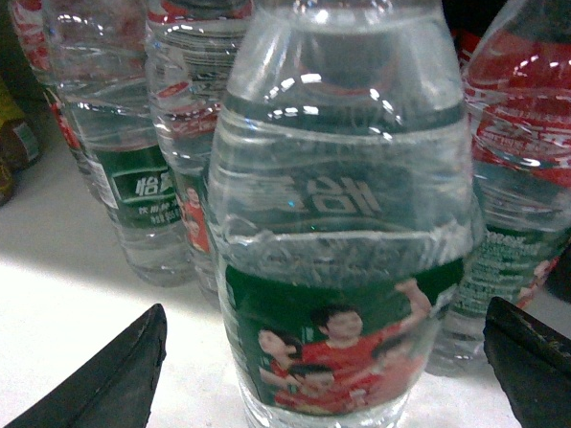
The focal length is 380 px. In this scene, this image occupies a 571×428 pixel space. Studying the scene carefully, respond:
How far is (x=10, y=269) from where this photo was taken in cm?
29.4

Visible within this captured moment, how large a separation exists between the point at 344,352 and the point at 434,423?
161 mm

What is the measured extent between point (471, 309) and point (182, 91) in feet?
0.533

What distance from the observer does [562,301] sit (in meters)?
0.256

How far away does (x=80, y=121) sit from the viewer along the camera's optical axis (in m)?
0.201

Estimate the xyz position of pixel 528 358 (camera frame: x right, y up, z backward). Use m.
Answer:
(0.053, -0.032, -0.082)

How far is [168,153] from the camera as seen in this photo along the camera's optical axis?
0.184 metres

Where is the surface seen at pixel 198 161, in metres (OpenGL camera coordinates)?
(-0.040, 0.024, -0.176)

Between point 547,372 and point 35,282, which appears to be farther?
point 35,282

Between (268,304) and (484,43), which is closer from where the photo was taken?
(268,304)

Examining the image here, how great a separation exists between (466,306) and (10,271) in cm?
31.9

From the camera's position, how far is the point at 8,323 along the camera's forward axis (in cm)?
25.6

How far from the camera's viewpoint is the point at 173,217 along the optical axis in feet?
0.776

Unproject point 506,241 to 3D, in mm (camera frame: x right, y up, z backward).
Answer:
(87, -11, -149)

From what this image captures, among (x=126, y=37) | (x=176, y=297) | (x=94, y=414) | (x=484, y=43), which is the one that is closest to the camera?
(x=94, y=414)

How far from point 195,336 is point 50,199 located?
0.221 m

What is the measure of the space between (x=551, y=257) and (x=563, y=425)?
0.101m

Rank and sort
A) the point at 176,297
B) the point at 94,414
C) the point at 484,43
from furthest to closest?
the point at 176,297
the point at 484,43
the point at 94,414

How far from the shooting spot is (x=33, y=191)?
1.213 feet

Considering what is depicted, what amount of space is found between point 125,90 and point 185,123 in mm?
44

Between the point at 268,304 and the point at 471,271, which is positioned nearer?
the point at 268,304

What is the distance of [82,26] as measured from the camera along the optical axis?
0.178 m

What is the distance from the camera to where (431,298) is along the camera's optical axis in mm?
72
